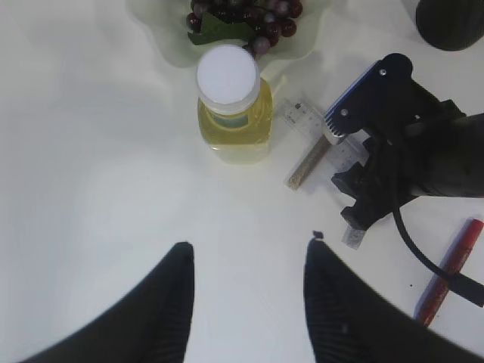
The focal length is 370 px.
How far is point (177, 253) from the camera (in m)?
0.108
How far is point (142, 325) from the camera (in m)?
0.073
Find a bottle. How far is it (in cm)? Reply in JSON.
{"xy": [234, 94], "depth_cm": 22.6}
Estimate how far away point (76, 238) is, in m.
0.423
